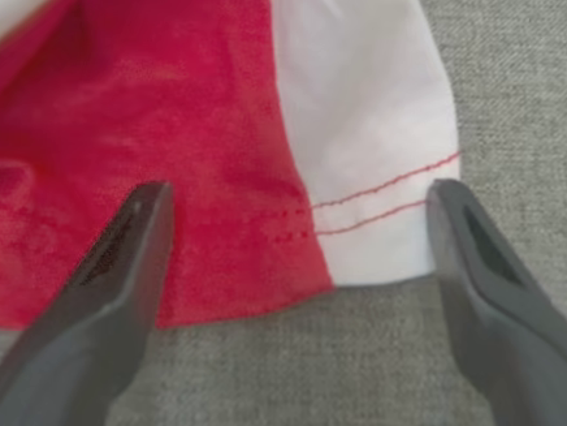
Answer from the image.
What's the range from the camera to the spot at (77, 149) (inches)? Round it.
The camera is 4 inches from the spot at (77, 149).

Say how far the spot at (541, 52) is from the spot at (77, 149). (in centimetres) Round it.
My estimate is 9 centimetres.

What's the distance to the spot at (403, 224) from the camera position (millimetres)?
107 millimetres from the camera.

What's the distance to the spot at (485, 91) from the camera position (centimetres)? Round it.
Around 12 centimetres.

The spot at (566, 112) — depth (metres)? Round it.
Depth: 0.12 metres.

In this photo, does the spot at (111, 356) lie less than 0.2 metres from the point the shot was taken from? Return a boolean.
true

